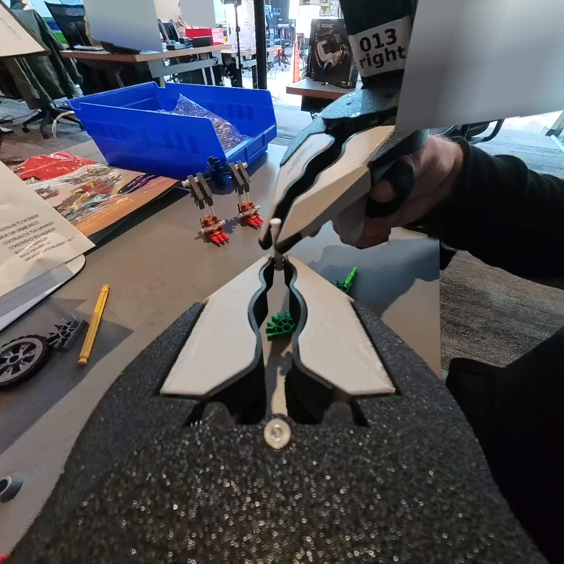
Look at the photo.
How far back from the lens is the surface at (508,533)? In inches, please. approx. 1.6 inches
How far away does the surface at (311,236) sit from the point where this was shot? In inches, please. approx. 8.0 inches
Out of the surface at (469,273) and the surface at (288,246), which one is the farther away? the surface at (469,273)
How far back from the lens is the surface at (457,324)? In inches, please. approx. 42.6 inches
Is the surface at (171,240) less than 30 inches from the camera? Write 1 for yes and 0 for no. 1
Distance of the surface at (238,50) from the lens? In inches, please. approx. 93.1 inches
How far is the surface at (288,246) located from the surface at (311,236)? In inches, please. approx. 3.0 inches
